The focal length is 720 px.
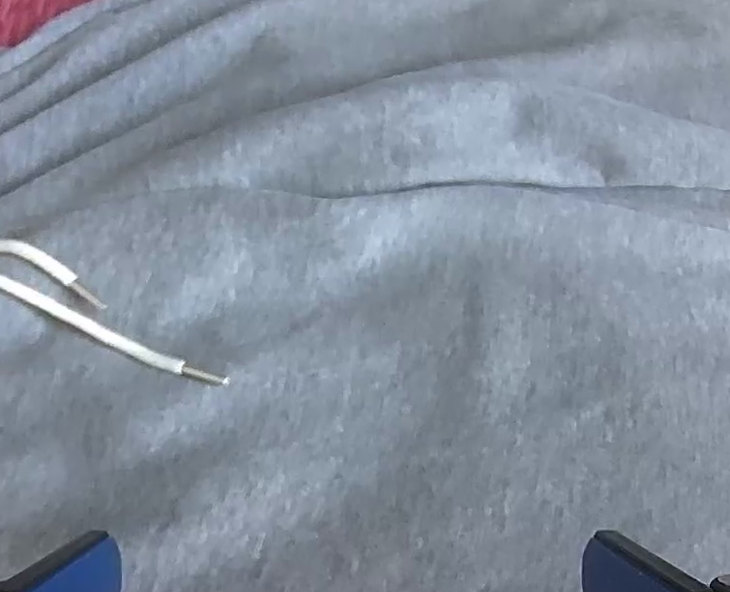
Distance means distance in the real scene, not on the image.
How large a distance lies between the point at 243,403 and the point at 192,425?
0.02 metres

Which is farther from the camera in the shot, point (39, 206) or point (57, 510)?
point (39, 206)

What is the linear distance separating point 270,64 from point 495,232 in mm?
192

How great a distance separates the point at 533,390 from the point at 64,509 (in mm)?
210

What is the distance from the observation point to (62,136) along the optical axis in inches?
16.42

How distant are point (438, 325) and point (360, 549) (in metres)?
0.11

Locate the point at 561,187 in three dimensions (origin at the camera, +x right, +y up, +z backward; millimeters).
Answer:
(105, 59, -375)

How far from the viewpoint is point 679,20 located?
0.49 meters

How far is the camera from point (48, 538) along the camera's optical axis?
0.26 meters

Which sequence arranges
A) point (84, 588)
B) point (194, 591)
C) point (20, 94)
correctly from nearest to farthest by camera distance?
point (84, 588) < point (194, 591) < point (20, 94)

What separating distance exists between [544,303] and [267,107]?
19.8 cm

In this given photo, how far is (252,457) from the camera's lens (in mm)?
298

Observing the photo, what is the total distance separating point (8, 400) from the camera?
0.31m

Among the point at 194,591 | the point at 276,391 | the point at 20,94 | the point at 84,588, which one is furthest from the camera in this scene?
the point at 20,94

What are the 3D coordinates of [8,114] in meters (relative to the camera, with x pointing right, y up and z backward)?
(-0.238, 0.126, -0.434)

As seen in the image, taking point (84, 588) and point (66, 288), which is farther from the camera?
point (66, 288)

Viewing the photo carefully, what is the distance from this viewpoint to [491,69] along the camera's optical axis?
419 mm

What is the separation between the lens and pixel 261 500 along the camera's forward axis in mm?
286

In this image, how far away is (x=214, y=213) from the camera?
351 mm

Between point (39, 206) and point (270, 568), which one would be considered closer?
point (270, 568)

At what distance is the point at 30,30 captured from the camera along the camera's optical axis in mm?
518

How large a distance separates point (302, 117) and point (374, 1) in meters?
0.17

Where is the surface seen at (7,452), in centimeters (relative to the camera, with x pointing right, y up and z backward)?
(-16.3, -6.9, -29.5)
